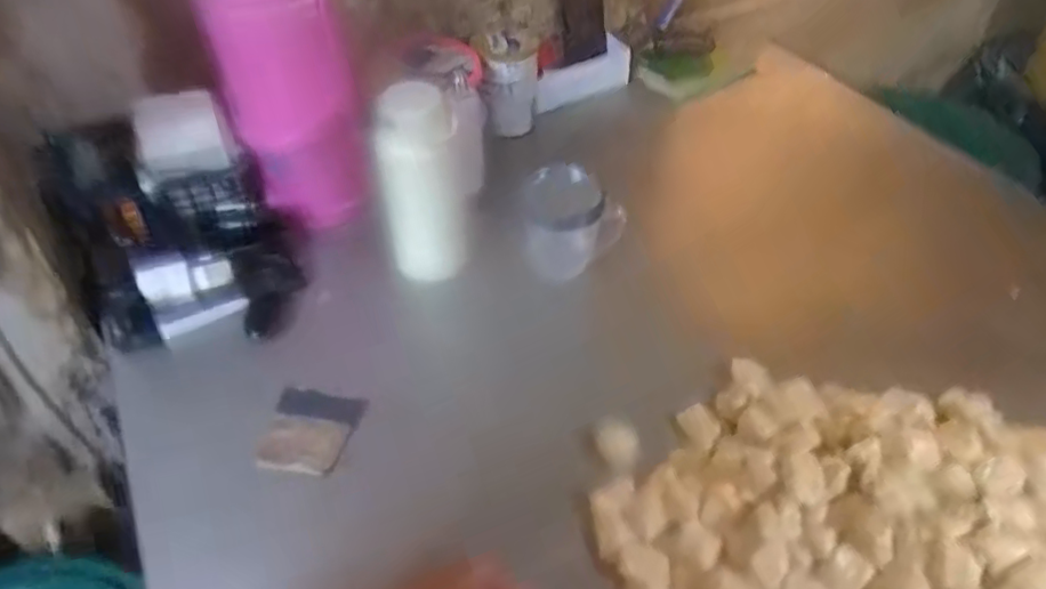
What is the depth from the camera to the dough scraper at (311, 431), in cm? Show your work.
Opposite edges: (256, 465), (367, 401)
True size across the line of sight ≈ 12.8 cm
Apparent size = √((367 − 256)² + (465 − 401)²) = 128 px
Focal length ≈ 690 px
Distance from the camera = focal length × true size ÷ apparent size = 690 × 12.8 ÷ 128 = 69.0 cm
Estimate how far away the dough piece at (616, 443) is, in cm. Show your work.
Opposite edges: (615, 417), (615, 469)
True size across the line of sight ≈ 4.8 cm
Apparent size = 469 − 417 = 52 px
Distance from the camera = focal length × true size ÷ apparent size = 690 × 4.8 ÷ 52 = 63.7 cm
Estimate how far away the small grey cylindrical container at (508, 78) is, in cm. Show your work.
Opposite edges: (500, 32), (525, 134)
True size across the line of sight ≈ 16.0 cm
Apparent size = √((525 − 500)² + (134 − 32)²) = 105 px
Distance from the camera = focal length × true size ÷ apparent size = 690 × 16.0 ÷ 105 = 105.1 cm
